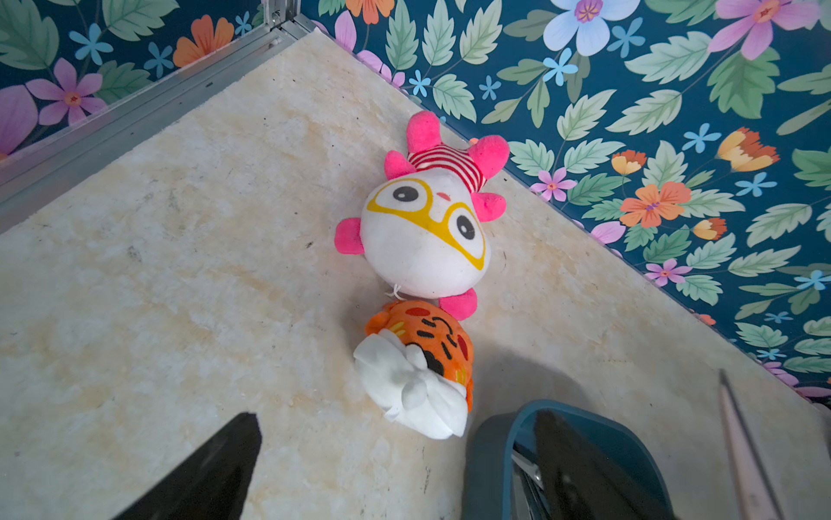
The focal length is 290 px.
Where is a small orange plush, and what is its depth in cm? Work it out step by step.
Pixel: (422, 326)
Edge pixels: (384, 306), (472, 373)
Size in the image = sqrt((472 - 384)^2 + (373 - 306)^2) = 111 px
Actual size ≈ 8.7 cm
Distance = focal length * actual size / size in the image = 290 * 8.7 / 111 = 22.7 cm
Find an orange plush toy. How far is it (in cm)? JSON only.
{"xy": [413, 356], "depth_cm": 20.0}
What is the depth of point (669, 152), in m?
0.370
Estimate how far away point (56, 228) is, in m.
0.208
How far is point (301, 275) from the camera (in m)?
0.259
